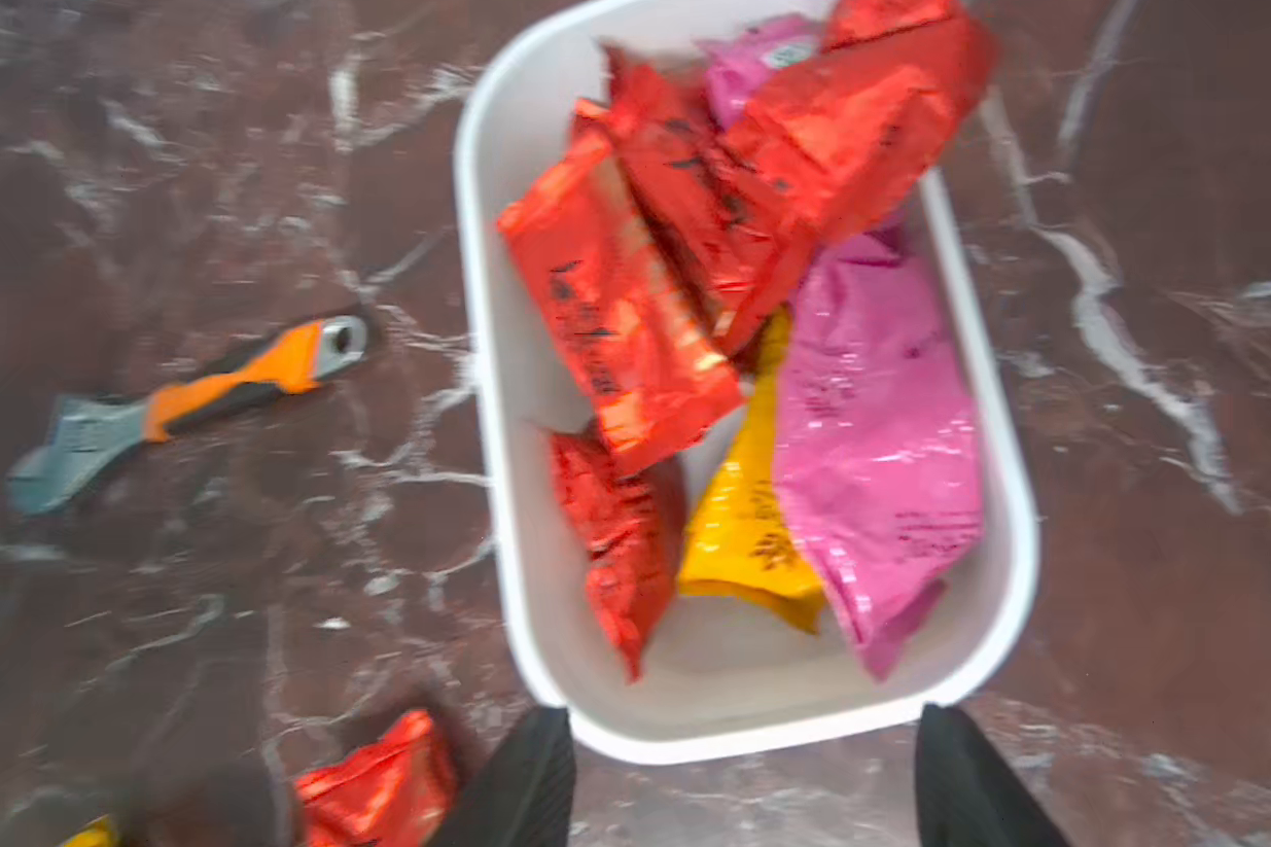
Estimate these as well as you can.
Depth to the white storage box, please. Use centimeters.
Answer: 24.1
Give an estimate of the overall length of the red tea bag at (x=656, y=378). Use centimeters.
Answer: 10.7
